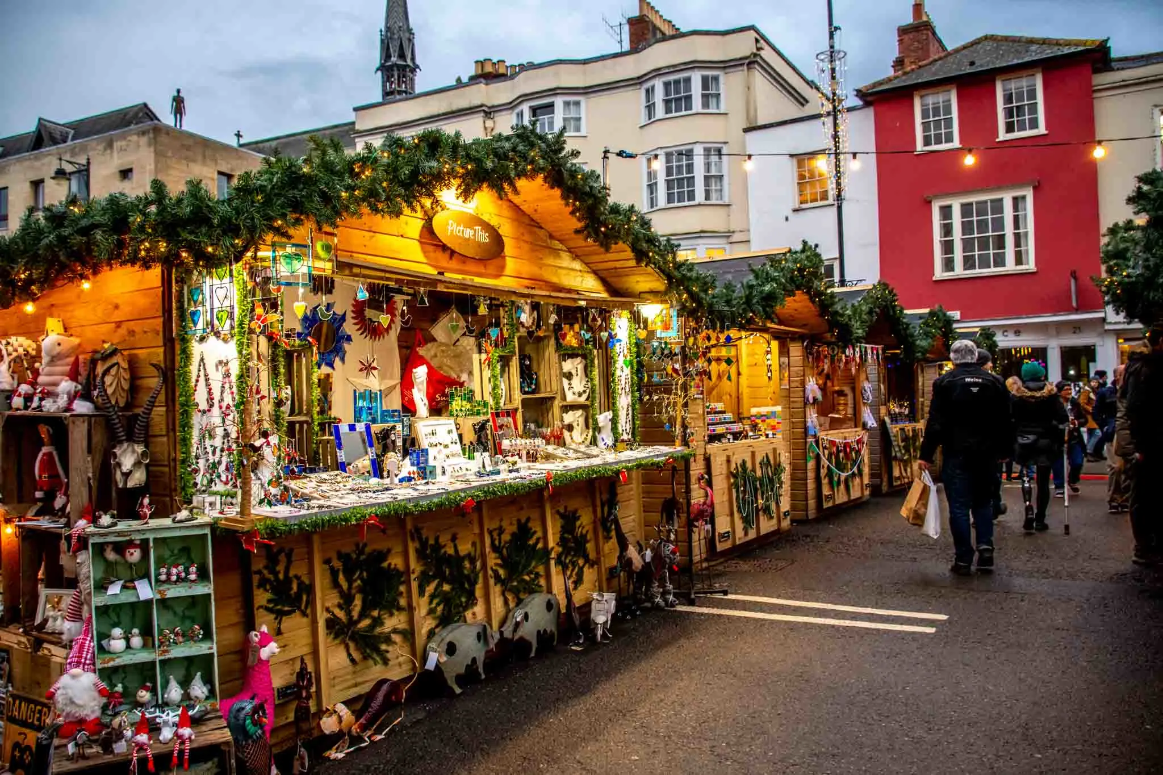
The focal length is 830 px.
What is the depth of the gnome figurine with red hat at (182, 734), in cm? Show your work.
Edge pixels: (182, 706), (174, 771)
Physical size ~ 27.1 cm
Apparent size = sqrt((182 - 174)**2 + (771 - 706)**2) = 65 px
Depth = focal length * physical size / apparent size = 830 * 27.1 / 65 = 346.0 cm
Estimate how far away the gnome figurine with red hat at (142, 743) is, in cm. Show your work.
Edge pixels: (143, 712), (150, 773)
Physical size ~ 24.7 cm
Apparent size = sqrt((150 - 143)**2 + (773 - 712)**2) = 61 px
Depth = focal length * physical size / apparent size = 830 * 24.7 / 61 = 336.1 cm
